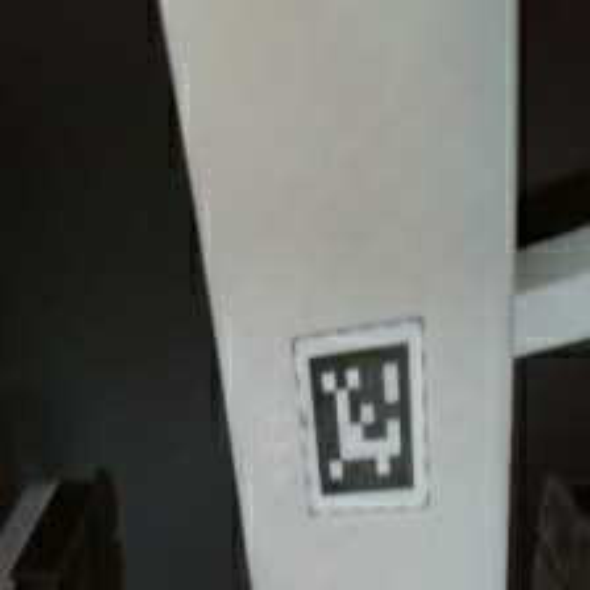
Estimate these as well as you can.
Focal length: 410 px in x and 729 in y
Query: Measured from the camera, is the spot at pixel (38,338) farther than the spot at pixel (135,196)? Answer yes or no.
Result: Yes
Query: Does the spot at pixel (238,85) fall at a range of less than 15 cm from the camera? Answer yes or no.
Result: Yes
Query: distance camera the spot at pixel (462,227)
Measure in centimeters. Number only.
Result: 7
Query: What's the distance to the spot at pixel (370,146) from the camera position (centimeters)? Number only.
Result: 7
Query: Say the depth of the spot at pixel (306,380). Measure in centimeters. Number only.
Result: 8
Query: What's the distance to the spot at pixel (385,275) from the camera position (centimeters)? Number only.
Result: 8
